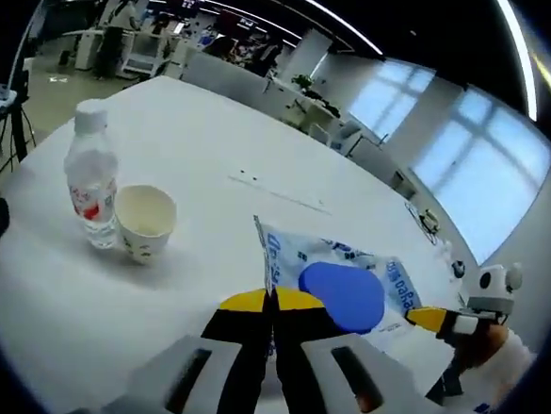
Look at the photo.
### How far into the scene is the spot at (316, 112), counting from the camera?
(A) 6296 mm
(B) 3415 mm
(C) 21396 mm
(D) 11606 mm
(B) 3415 mm

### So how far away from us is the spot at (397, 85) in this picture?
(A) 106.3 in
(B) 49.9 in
(A) 106.3 in

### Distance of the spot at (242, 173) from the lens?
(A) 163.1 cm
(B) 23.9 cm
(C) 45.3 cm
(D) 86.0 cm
(C) 45.3 cm

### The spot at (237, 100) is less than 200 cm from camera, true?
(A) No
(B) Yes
(B) Yes

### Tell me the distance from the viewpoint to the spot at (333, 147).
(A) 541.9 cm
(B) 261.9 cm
(B) 261.9 cm

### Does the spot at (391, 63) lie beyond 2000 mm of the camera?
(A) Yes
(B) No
(A) Yes

